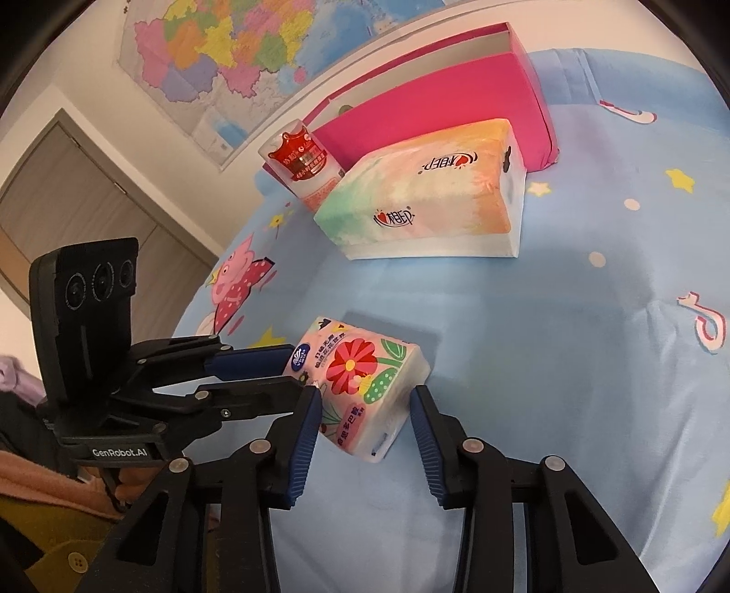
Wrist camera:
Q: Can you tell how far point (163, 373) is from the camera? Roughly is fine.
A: ~12 cm
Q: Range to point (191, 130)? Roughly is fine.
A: ~56 cm
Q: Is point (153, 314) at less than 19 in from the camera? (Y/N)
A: N
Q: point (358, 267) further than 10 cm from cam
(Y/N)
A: Y
